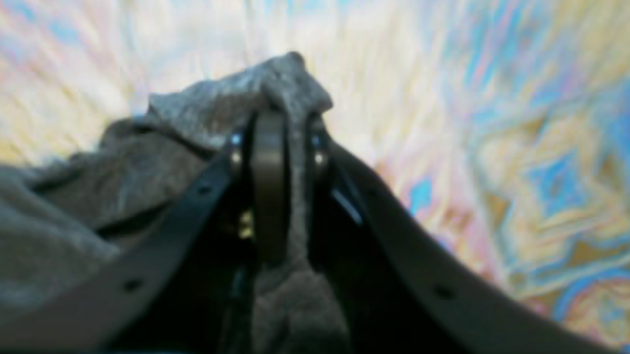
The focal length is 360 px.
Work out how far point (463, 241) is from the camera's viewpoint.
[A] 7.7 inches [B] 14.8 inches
A

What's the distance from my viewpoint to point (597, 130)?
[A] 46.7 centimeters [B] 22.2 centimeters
B

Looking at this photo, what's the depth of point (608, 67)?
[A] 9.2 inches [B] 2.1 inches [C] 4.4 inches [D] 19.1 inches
A

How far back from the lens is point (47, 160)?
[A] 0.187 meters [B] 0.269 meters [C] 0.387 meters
A

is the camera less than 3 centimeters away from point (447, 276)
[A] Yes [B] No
B

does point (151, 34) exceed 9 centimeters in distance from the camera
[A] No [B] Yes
B

